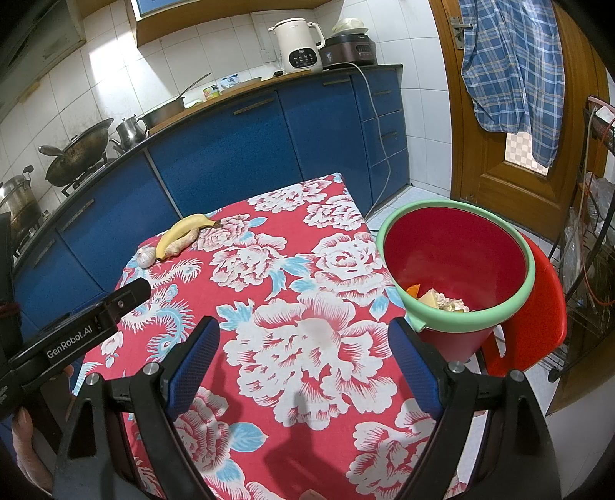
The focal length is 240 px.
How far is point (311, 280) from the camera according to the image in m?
0.292

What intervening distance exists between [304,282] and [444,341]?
197mm

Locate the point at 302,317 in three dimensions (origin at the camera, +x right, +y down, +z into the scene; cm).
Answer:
(-0.4, 6.9, 25.4)

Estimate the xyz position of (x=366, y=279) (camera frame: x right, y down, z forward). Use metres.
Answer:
(0.070, 0.029, 0.268)

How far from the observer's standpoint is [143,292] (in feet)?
0.500

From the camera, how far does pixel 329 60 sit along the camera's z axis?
37.11 inches

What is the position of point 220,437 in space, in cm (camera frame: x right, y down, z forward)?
(-8.2, 17.5, 16.6)

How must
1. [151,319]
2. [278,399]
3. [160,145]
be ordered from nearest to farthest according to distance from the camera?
[278,399]
[151,319]
[160,145]

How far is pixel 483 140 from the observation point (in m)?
0.810

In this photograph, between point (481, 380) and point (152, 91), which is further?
point (152, 91)

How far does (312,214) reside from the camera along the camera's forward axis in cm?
40.4

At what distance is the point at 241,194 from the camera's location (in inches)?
30.44

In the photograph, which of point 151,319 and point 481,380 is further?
point 151,319

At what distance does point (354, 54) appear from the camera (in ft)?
2.856

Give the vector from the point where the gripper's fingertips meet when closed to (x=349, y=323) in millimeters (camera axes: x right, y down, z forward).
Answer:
(44, 34, 104)

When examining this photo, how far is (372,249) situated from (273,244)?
0.509ft

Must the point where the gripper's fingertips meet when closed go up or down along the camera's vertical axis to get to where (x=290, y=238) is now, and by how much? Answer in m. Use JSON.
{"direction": "up", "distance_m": 0.062}

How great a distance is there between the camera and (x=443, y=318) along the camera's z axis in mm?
218

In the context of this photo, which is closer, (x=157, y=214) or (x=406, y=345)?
(x=406, y=345)

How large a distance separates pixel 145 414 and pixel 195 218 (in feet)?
1.606

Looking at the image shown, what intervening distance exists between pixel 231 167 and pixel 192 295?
51.6cm

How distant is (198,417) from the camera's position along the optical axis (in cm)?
18.4

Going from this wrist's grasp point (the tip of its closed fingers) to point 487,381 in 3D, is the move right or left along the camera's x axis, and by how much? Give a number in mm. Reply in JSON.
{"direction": "right", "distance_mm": 66}

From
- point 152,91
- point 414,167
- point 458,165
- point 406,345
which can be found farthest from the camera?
point 414,167

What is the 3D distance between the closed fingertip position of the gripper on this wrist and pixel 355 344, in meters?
0.108

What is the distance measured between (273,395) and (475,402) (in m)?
0.187

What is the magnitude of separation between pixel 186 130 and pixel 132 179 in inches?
8.42
